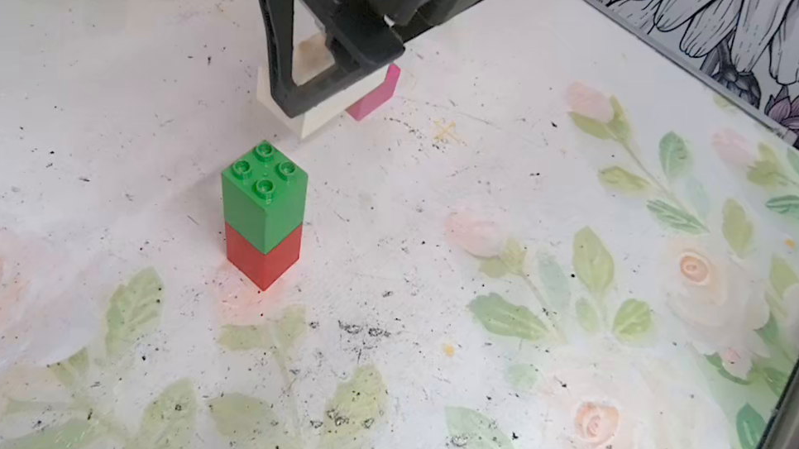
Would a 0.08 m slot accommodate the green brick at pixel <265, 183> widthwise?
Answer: Yes
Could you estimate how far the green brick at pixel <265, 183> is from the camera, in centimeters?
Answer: Approx. 27.9 cm
